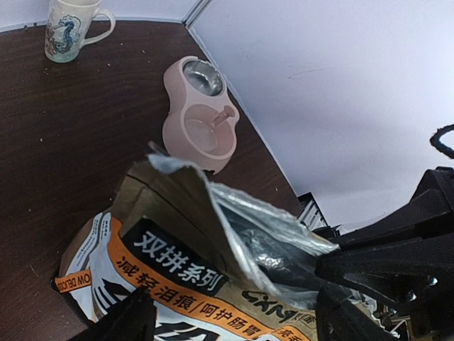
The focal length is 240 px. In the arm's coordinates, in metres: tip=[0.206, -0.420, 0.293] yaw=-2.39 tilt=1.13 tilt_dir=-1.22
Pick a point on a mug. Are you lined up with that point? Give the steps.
Mug: pixel (72, 17)
Going straight down, the gripper lands at: (201, 301)
Offset right in the picture ≈ -0.220 m
Offset up in the picture ≈ 0.352 m
Picture right, in the arm's axes = (cos(yaw), sin(yaw)) = (cos(-2.39), sin(-2.39)) = (-0.731, -0.683)
Picture up, in the arm's axes = (-sin(yaw), cos(yaw)) = (0.683, -0.731)
Move = offset right · picture right + offset up · picture up = -0.220 · (-0.731, -0.683) + 0.352 · (0.683, -0.731) = (0.401, -0.107) m
New position = tip + move = (0.206, -0.420) + (0.401, -0.107) = (0.607, -0.527) m
Length of the move = √(0.401² + (-0.107)²) = 0.415 m
Lined up (within 0.02 m)? 0.415 ≥ 0.02, so no
